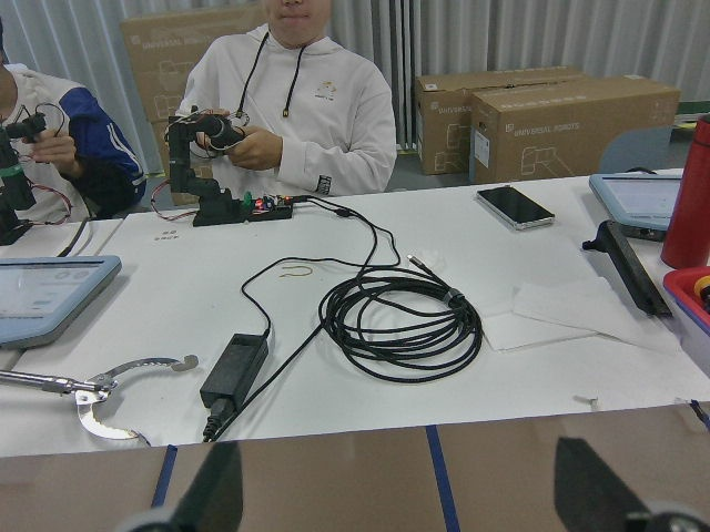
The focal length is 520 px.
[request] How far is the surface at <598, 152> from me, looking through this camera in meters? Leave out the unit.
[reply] 2.57
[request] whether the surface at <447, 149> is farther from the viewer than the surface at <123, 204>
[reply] Yes
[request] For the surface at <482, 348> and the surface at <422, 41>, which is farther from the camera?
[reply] surface at <422, 41>
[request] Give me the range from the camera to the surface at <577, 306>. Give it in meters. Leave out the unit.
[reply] 0.72
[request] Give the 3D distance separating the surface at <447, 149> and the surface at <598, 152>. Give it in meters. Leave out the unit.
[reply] 0.80
